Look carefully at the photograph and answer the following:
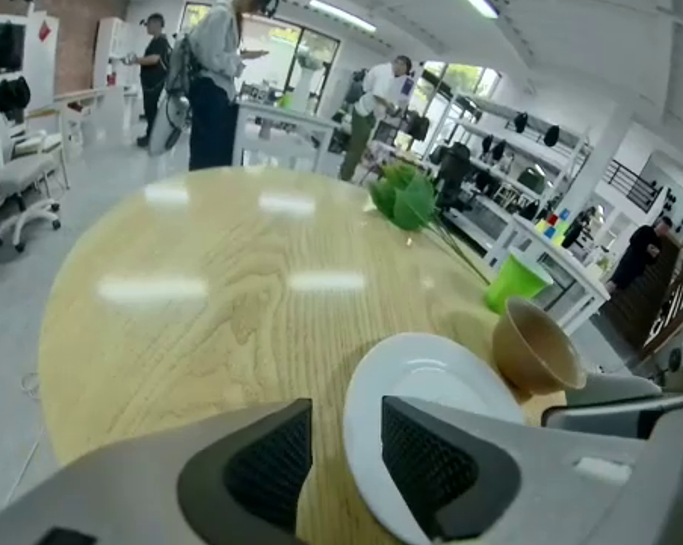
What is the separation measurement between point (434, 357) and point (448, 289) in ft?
0.452

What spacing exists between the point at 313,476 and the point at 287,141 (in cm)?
170.3

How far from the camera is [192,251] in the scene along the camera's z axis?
184mm

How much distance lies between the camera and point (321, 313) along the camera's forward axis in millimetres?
180

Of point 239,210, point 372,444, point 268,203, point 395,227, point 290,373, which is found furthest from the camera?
point 395,227

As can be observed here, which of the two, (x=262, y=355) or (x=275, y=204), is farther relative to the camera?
(x=275, y=204)

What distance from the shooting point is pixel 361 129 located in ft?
7.513

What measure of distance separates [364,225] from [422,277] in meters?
0.119

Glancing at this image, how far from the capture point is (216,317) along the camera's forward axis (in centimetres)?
14.6

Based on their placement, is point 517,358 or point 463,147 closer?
point 517,358

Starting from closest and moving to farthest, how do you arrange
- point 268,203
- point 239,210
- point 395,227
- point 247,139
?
1. point 239,210
2. point 268,203
3. point 395,227
4. point 247,139

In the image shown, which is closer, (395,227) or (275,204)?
(275,204)

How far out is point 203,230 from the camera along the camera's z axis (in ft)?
0.692

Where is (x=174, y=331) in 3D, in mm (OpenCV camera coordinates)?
(-108, 37, 126)

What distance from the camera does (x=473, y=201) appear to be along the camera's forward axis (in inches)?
101.41

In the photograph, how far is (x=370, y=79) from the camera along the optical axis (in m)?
1.976

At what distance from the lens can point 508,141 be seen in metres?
2.160

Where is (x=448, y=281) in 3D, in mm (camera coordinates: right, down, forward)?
(145, 12, 292)

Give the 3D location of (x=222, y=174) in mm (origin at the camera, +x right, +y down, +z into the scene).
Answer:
(-190, -159, 330)

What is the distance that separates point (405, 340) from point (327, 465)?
0.335 feet

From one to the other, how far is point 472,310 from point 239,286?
0.260m

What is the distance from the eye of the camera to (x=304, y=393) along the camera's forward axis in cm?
12.6
